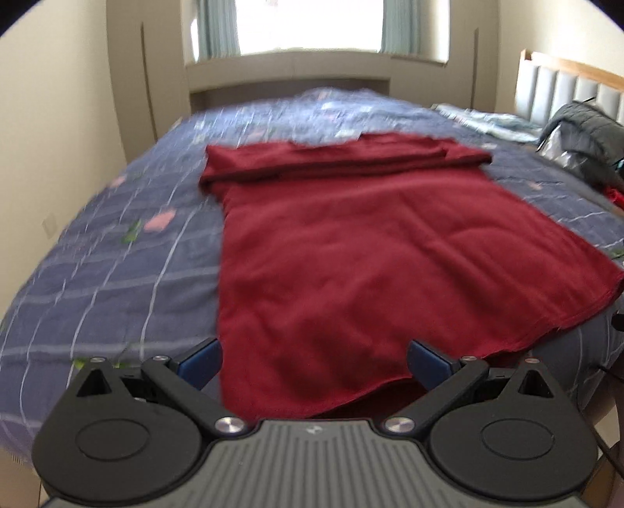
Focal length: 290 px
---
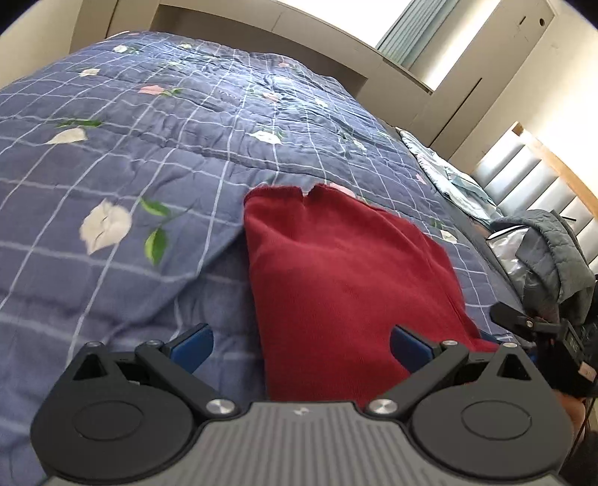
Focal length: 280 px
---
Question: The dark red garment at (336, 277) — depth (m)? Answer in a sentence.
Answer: The estimated depth of the dark red garment at (336, 277) from the camera is 0.173 m.

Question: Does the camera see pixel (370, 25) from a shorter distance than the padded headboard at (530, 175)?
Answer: No.

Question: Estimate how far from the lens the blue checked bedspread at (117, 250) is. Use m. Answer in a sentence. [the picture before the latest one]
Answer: The estimated depth of the blue checked bedspread at (117, 250) from the camera is 0.268 m.

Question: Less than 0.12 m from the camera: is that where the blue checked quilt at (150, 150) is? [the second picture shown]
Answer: No.

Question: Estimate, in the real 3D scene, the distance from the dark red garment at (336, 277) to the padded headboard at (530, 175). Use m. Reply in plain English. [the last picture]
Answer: Straight-line distance, the dark red garment at (336, 277) to the padded headboard at (530, 175): 1.658 m.

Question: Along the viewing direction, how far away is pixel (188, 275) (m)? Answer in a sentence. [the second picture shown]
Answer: The distance from the camera to pixel (188, 275) is 0.183 m.

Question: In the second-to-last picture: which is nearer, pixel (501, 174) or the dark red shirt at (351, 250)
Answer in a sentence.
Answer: Looking at pixel (501, 174) and the dark red shirt at (351, 250), the camera sits closer to the dark red shirt at (351, 250).

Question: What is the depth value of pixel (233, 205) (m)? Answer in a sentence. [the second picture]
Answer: From the look of it, pixel (233, 205) is 0.255 m from the camera.

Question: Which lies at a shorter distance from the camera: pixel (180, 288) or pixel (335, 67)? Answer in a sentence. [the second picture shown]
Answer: Comparing pixel (180, 288) with pixel (335, 67), the nearer to the camera is pixel (180, 288).

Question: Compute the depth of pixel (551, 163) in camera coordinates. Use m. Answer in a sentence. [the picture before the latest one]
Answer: Pixel (551, 163) has a depth from the camera of 0.665 m.

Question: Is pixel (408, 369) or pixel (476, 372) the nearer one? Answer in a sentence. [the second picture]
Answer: In the depth comparison of pixel (408, 369) and pixel (476, 372), the closer one is pixel (476, 372).

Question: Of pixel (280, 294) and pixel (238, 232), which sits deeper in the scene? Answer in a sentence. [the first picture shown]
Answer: Comparing how far pixel (280, 294) and pixel (238, 232) are from the camera, the farther is pixel (238, 232).

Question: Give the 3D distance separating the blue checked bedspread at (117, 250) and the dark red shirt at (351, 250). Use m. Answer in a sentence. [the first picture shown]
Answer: The actual distance between the blue checked bedspread at (117, 250) and the dark red shirt at (351, 250) is close to 0.255 m.

